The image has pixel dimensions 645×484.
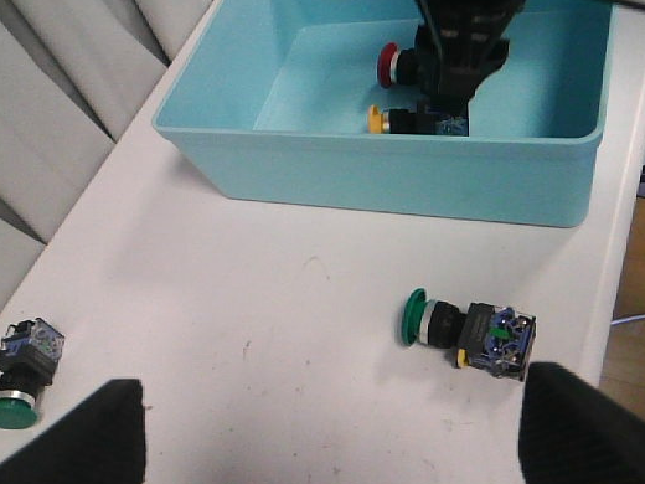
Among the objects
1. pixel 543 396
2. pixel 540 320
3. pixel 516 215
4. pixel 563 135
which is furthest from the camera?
pixel 563 135

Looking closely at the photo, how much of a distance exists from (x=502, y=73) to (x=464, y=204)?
144mm

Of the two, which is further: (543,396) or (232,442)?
(232,442)

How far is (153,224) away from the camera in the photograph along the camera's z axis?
540 mm

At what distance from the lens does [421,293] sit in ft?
1.27

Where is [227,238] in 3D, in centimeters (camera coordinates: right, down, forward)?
(-7.8, -0.3, 50.3)

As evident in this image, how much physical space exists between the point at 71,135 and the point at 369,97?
0.27 meters

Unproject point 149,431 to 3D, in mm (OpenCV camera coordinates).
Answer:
(-119, 131, 434)

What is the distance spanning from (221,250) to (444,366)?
210 millimetres

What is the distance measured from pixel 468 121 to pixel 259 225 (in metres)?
0.18

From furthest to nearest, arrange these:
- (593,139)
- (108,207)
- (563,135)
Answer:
(108,207)
(563,135)
(593,139)

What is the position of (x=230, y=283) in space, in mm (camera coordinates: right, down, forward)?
(-72, 32, 478)

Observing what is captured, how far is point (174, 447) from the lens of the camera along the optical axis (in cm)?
42.1

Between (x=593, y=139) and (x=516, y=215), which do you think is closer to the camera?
(x=593, y=139)

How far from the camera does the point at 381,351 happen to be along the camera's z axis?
0.41 m

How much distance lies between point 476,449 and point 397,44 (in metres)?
0.33

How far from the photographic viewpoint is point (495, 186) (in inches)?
15.02

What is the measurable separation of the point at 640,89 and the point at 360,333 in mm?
274

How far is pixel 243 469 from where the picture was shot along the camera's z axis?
396 millimetres

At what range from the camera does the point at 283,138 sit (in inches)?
15.87

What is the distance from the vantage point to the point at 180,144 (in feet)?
1.50

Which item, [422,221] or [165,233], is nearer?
[422,221]

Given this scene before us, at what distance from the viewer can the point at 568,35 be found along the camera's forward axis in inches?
19.23
